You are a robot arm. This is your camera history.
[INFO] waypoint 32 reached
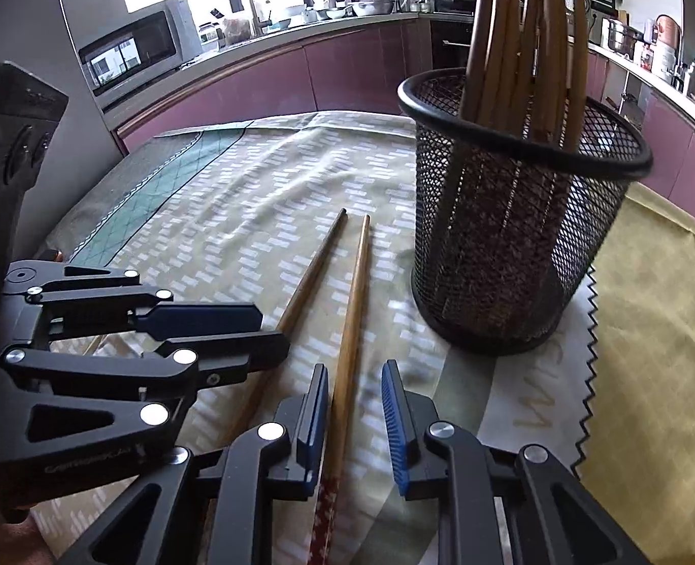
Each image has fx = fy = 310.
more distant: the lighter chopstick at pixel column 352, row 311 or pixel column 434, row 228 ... The lighter chopstick at pixel column 352, row 311
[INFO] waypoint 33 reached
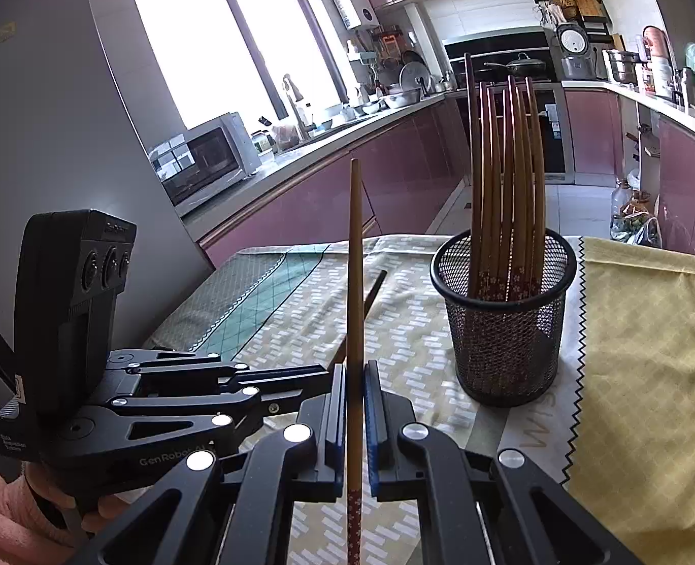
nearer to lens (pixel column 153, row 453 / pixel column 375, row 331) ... Pixel column 153, row 453
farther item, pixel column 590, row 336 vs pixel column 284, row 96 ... Pixel column 284, row 96
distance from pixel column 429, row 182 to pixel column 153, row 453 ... 1940 millimetres
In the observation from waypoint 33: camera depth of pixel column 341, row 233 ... 1151 millimetres
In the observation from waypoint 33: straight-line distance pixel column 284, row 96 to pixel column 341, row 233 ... 1194 millimetres
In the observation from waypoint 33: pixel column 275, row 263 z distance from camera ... 512 millimetres
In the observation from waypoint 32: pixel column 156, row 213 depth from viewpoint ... 248 millimetres
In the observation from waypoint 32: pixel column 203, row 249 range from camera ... 199 millimetres
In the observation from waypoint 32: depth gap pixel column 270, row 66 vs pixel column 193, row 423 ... 662 millimetres
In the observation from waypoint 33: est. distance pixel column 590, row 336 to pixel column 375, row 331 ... 199 millimetres
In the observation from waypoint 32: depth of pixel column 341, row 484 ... 100 millimetres
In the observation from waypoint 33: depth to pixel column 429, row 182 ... 1804 millimetres
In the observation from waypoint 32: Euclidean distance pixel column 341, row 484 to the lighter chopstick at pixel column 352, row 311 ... 76 millimetres
